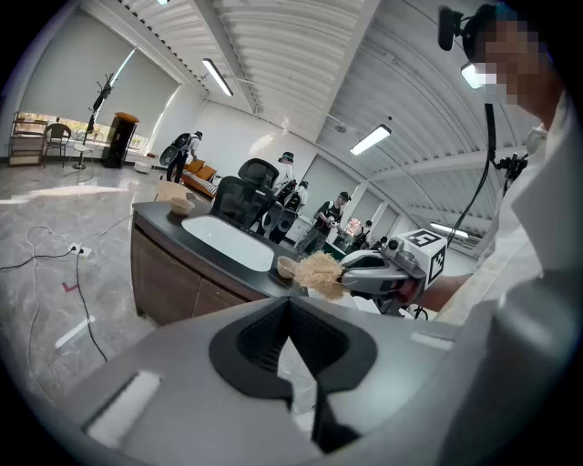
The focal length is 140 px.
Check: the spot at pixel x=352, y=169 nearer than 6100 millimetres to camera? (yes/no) yes
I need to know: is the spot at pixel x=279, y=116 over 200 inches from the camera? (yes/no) no
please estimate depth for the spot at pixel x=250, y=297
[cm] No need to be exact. Looks like 41 centimetres.
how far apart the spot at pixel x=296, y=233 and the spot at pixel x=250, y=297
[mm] Straight line: 3231 millimetres.
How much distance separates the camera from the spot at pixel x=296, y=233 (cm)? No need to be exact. 362 centimetres, roughly.
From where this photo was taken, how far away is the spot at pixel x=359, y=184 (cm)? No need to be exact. I'd estimate 392 centimetres.
